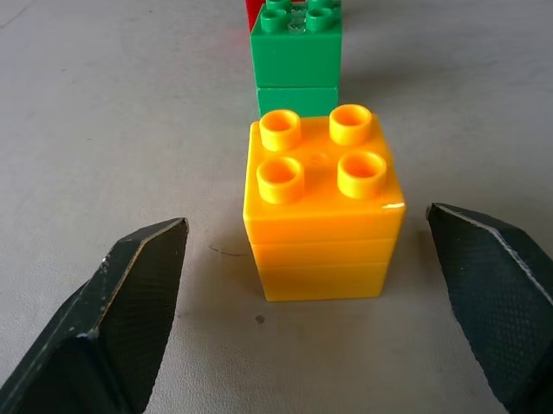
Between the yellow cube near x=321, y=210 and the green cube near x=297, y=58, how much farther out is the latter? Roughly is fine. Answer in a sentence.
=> The green cube near x=297, y=58 is more remote from the camera than the yellow cube near x=321, y=210 by 48 mm.
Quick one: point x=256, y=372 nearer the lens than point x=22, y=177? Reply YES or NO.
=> YES
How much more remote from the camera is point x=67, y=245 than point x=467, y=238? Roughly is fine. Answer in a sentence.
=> Point x=67, y=245 is farther from the camera than point x=467, y=238 by 32 mm.
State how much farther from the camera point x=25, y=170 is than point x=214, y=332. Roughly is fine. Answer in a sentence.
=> The difference in camera distance, point x=25, y=170 minus point x=214, y=332, is 45 mm.
